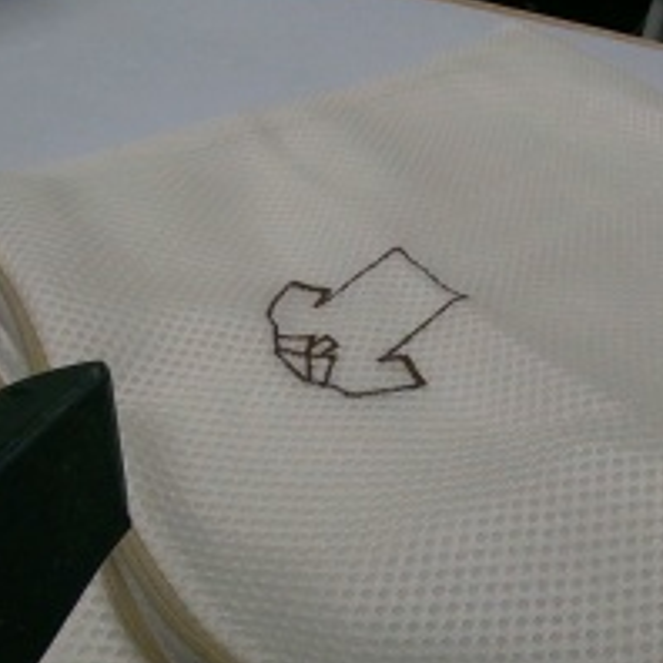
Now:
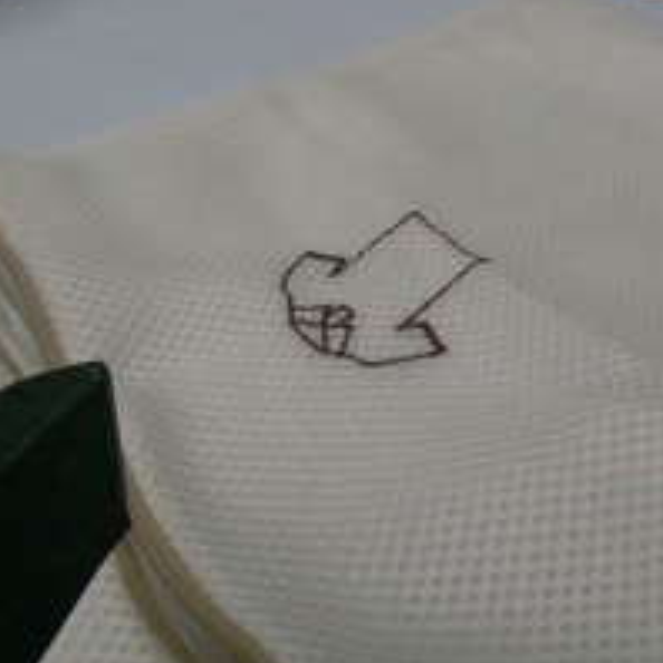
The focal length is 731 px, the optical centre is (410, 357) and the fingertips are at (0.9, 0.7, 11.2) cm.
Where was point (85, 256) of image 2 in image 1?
[75, 278]
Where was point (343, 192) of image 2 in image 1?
[328, 224]
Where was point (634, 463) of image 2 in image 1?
[603, 500]
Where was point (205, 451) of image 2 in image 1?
[192, 476]
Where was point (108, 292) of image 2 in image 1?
[98, 315]
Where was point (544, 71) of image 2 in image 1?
[522, 115]
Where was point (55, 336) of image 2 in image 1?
[44, 357]
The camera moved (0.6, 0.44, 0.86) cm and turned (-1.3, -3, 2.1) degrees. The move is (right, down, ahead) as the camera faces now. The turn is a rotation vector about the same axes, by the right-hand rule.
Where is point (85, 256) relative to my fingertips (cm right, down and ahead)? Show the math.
Same point in image 1: (75, 278)
Lens distortion: small
Without the rotation = (75, 278) rotated by (1.3, 3, -2.1) degrees = (117, 275)
Disparity in x = 117 − 85 = 32 px
Pixels from centre = 117 − 410 = -293 px
Depth = (focal length × move right − pixels from centre × move ahead) ÷ disparity = (731 × 0.6 − (-293) × 0.86) ÷ 32 = (438.6 − (-251.98)) ÷ 32 = 690.58 ÷ 32 = 21.6 cm
Right of the camera = (x − centre x) × depth ÷ focal length = (85 − 410) × 21.6 ÷ 731 = -9.6 cm
Down from the camera = (y − centre y) × depth ÷ focal length = (256 − 357) × 21.6 ÷ 731 = -3.0 cm
From the fingertips = (right, down, depth) − fingertips = (-9.6, -3.0, 21.6) − (0.9, 0.7, 11.2) = (-10.5, -3.7, 10.4) cm
Between the fingers? no
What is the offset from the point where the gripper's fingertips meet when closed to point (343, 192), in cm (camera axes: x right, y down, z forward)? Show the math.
Same point in image 1: (328, 224)
Lens distortion: small
Without the rotation = (328, 224) rotated by (1.3, 3, -2.1) degrees = (361, 210)
Disparity in x = 361 − 343 = 18 px
Pixels from centre = 361 − 410 = -49 px
Depth = (focal length × move right − pixels from centre × move ahead) ÷ disparity = (731 × 0.6 − (-49) × 0.86) ÷ 18 = (438.6 − (-42.14)) ÷ 18 = 480.74 ÷ 18 = 26.7 cm
Right of the camera = (x − centre x) × depth ÷ focal length = (343 − 410) × 26.7 ÷ 731 = -2.4 cm
Down from the camera = (y − centre y) × depth ÷ focal length = (192 − 357) × 26.7 ÷ 731 = -6.0 cm
From the fingertips = (right, down, depth) − fingertips = (-2.4, -6.0, 26.7) − (0.9, 0.7, 11.2) = (-3.3, -6.7, 15.5) cm
Between the fingers? no
